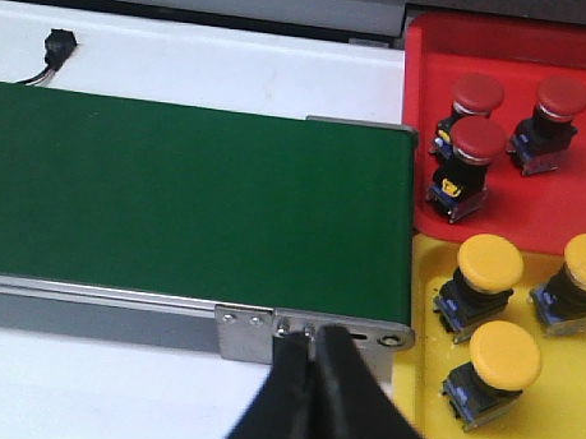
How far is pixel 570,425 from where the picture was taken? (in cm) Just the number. 38.6
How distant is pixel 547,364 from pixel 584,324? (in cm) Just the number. 3.6
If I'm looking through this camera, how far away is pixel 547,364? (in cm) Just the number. 40.9
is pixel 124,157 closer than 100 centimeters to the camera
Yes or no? Yes
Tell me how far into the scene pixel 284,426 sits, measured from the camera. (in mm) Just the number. 81
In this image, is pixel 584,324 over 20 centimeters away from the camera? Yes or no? Yes
